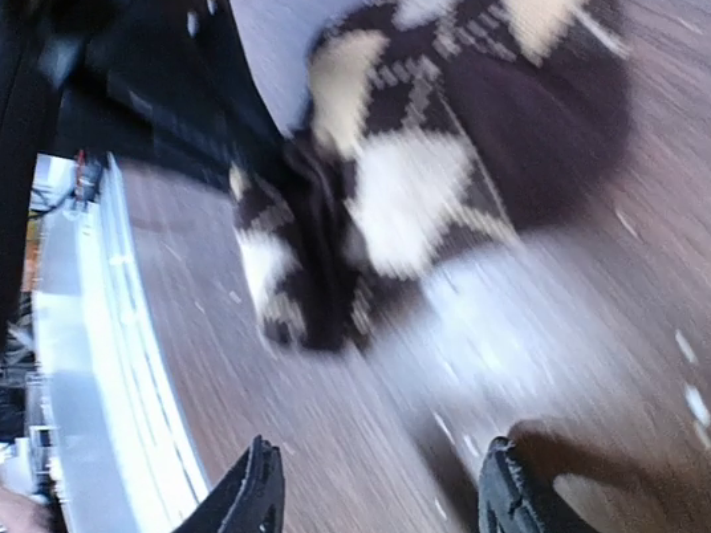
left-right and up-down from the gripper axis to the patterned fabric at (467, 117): 2.3 cm right, 6.6 cm up
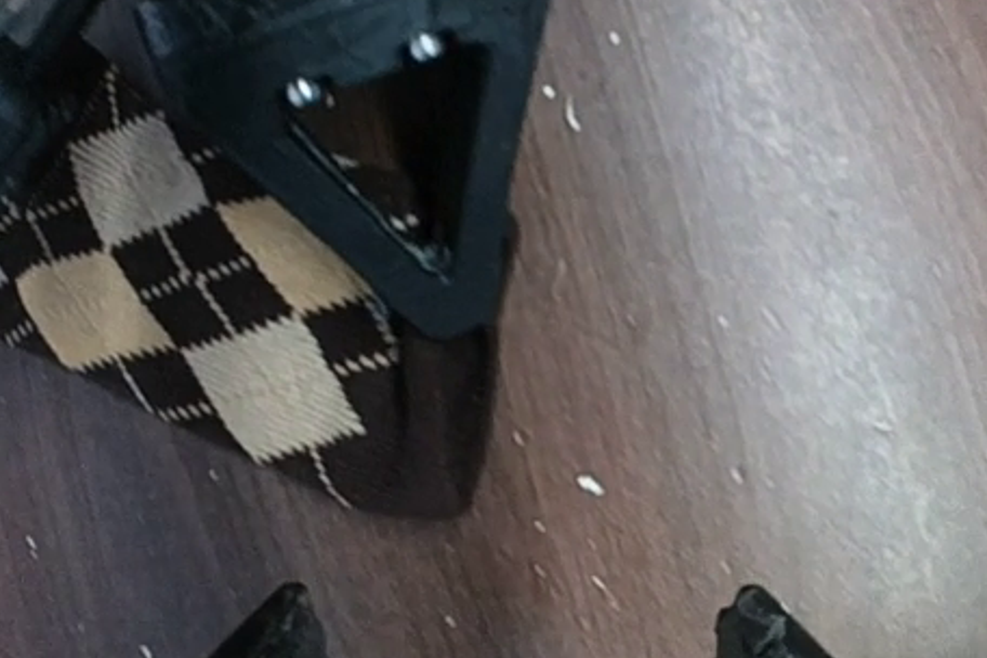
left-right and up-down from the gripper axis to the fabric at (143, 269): 9.9 cm left, 1.0 cm up
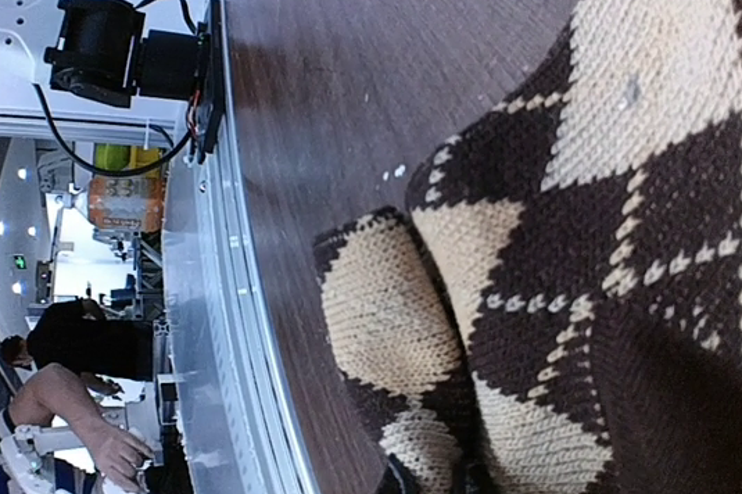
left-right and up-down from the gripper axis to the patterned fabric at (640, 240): 2.9 cm right, 5.9 cm up
